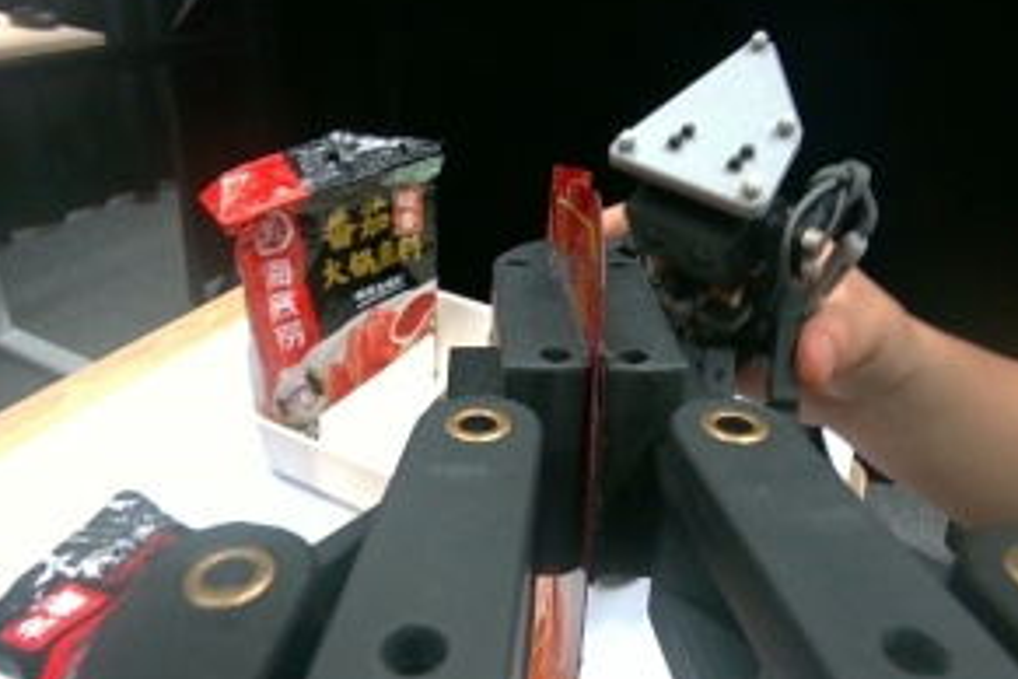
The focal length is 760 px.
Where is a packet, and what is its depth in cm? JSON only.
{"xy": [323, 208], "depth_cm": 44.3}
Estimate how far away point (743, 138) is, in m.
0.239
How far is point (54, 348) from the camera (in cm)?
176.3
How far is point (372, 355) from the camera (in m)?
0.500
